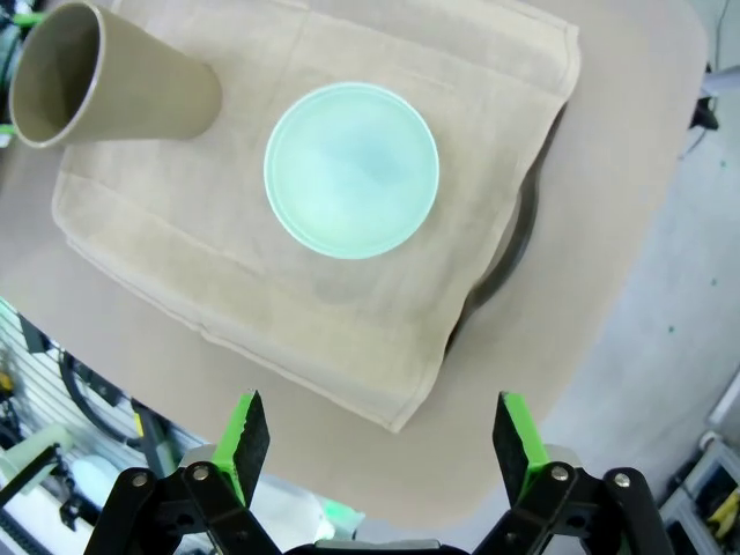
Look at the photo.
### Does the mint green bowl have a width larger than 5.7 cm? Return JSON.
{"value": true}

### Which object, the mint green bowl or the tan cup, has more distance to the camera? Return JSON.
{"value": "mint green bowl"}

### If you measured straight from the tan cup located at (94, 80) to the mint green bowl located at (350, 158) with a ruler, what would you get? Measure in centimeters. A rough figure will do. Return JSON.
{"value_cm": 17}

